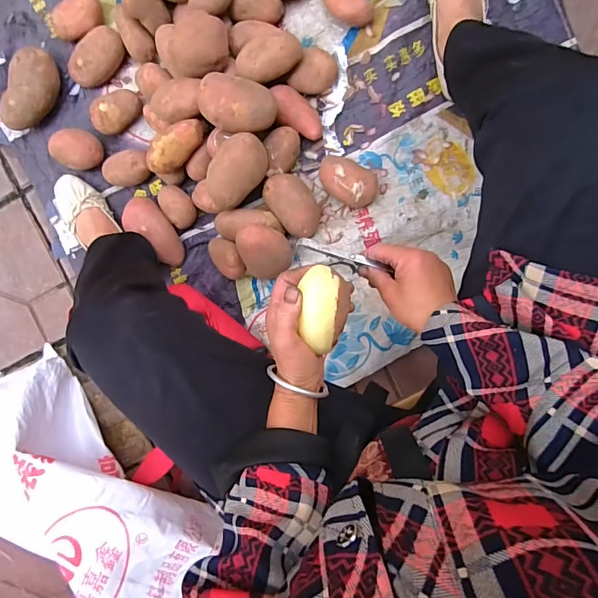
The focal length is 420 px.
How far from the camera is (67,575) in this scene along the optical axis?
2.323 feet

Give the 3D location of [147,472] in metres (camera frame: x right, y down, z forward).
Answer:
(-0.276, 0.316, 0.773)

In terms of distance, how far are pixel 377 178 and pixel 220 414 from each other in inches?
20.25

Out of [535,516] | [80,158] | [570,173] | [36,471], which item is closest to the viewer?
[535,516]

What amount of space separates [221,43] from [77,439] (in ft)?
2.539

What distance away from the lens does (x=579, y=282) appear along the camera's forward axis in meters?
0.366

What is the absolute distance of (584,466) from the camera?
32.1 centimetres

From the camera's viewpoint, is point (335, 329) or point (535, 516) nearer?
point (535, 516)

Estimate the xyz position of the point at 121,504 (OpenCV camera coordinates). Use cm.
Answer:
(-29.8, 34.5, 71.3)

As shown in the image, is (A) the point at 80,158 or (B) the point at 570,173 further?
(A) the point at 80,158

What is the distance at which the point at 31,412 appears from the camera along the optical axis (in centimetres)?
77.0

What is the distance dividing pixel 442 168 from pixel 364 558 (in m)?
0.649

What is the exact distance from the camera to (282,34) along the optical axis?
2.194 feet

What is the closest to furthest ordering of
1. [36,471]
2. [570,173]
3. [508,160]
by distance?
[570,173], [508,160], [36,471]

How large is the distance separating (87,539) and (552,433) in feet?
2.398

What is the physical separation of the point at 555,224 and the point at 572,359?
0.378ft

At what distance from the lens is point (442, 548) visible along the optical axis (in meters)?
0.240

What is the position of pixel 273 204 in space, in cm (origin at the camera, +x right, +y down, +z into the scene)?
(-4.4, -16.5, 73.9)

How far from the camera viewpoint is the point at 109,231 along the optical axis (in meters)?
0.771

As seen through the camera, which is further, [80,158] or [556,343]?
[80,158]

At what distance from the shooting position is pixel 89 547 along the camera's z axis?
70.9 cm

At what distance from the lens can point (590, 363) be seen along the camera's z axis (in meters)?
0.350

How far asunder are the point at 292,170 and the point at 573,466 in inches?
24.51
